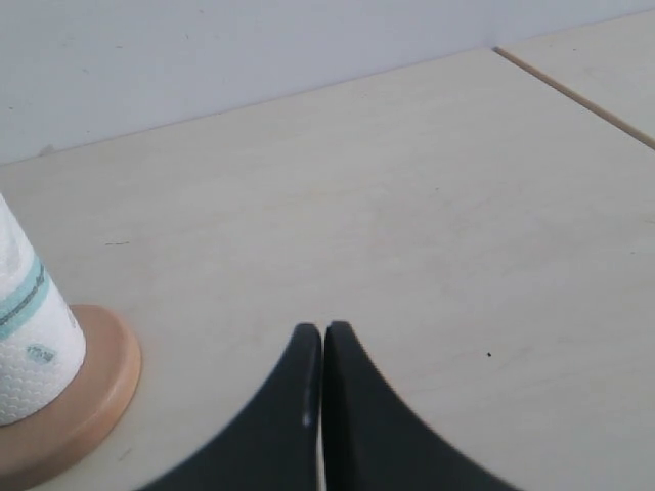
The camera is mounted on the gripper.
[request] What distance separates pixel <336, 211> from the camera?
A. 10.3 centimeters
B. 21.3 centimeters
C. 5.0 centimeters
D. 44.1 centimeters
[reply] D
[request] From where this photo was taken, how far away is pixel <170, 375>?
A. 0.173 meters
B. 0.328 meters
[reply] B
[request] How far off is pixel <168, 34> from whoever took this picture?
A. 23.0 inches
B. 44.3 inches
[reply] A
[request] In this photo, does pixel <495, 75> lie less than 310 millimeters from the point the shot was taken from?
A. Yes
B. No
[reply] B
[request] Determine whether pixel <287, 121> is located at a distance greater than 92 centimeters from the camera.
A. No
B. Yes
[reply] A
